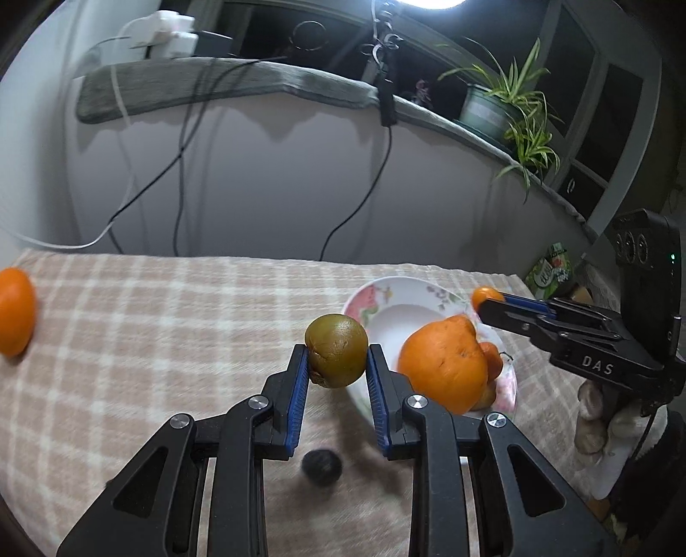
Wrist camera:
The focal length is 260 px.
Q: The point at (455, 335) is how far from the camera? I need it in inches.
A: Approximately 6.6 in
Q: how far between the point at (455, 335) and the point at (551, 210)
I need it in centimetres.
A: Approximately 66.5 cm
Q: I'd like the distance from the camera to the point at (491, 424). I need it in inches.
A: Approximately 2.4 in
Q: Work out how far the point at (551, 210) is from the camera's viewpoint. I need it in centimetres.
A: Approximately 52.9 cm
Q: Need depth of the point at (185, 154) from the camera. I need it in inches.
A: Approximately 11.2 in
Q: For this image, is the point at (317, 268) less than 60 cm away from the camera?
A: Yep
